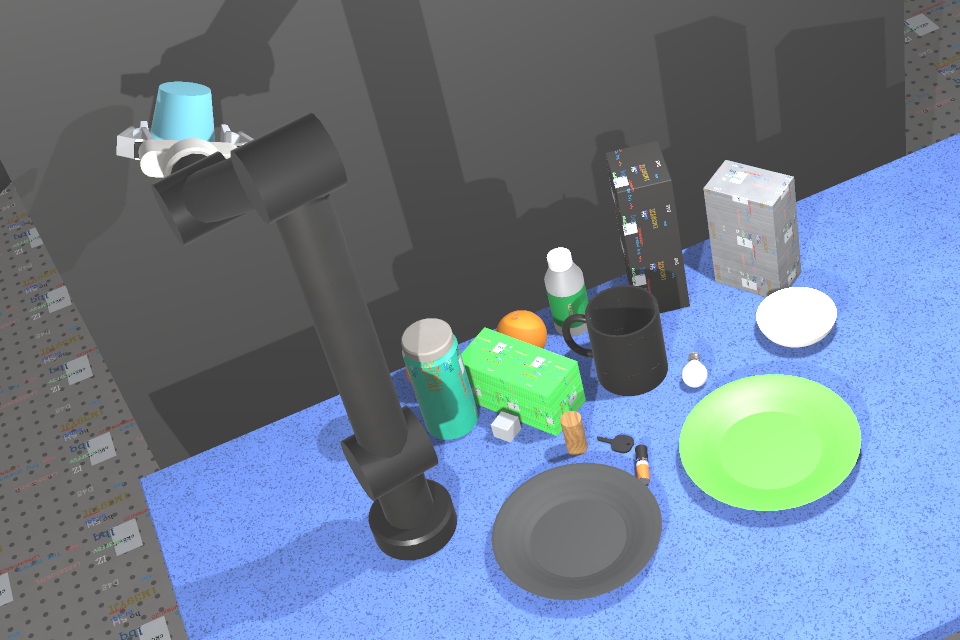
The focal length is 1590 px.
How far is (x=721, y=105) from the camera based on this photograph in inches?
95.53

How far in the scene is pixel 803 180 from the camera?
258.8 centimetres

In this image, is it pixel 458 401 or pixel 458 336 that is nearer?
pixel 458 401

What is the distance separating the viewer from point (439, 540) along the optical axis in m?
1.799

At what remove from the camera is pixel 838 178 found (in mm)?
2615

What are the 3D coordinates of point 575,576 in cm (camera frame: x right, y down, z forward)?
(10.4, 28.1, 174.4)

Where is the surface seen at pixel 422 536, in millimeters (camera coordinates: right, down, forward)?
(-64, 243, 1786)

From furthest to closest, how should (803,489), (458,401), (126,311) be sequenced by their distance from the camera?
(126,311), (458,401), (803,489)

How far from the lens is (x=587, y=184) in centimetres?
242.5

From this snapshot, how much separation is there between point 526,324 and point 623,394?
149 mm

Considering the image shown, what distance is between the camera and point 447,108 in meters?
2.244

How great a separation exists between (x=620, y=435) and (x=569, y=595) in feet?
0.790

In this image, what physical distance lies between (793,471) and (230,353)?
0.935 m

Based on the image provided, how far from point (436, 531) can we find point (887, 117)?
3.917ft

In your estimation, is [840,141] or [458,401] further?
[840,141]

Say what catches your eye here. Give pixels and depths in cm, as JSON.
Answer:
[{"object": "key", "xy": [619, 443], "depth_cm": 186.9}, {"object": "bowl", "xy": [796, 316], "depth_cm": 195.8}]

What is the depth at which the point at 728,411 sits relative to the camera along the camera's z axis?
186.2cm

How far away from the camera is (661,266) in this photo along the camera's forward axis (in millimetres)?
1959
